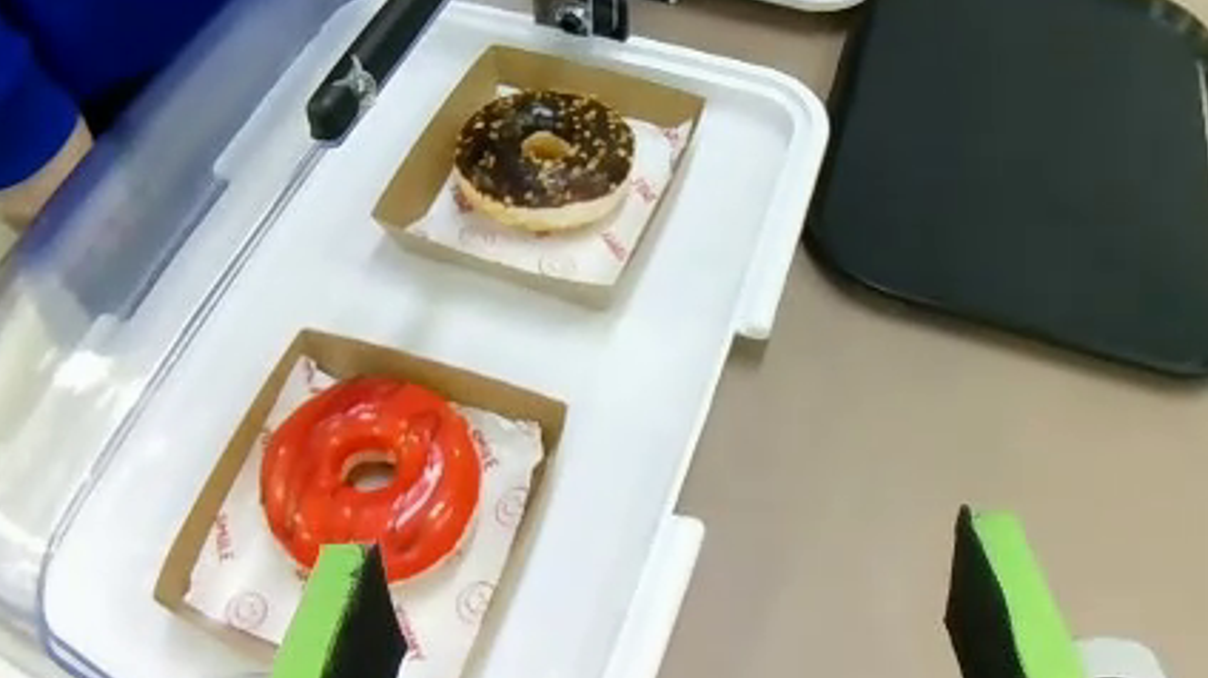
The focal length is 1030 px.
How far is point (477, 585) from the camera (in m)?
0.402
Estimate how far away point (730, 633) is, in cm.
40.0
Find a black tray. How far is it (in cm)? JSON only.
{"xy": [1032, 166], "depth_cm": 57.0}
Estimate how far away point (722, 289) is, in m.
0.503
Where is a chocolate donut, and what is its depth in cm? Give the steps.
Position in the image: (545, 160)
Edges: (457, 162), (633, 162)
Size in pixels = 633 - 457 = 176 px
Actual size: about 9.0 cm
Distance = focal length * actual size / size in pixels = 1030 * 9.0 / 176 = 52.7 cm
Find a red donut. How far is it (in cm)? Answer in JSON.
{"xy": [368, 423], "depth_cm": 41.4}
